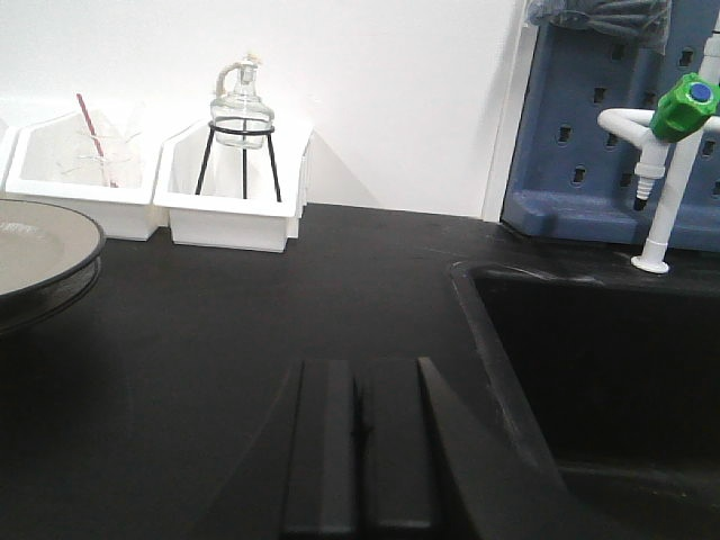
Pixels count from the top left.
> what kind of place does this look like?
it looks like a lab bench with a black worktop.
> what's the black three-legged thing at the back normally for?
holding up a glass vessel
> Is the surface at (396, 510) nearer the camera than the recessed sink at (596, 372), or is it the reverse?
the surface at (396, 510)
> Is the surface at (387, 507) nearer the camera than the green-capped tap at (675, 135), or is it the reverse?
the surface at (387, 507)
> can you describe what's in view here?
a black worktop runs across the view, with a dark recessed basin on the right and a white fixture with a green knob behind it. at the back are white open bins, one with a clear glass vessel on a black three-legged stand, and a blue panel with slots. part of a round, light-topped object shows at the left edge, and the dark gripper is at the bottom.
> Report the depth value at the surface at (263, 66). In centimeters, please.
78.0 centimeters
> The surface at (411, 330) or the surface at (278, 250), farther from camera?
the surface at (278, 250)
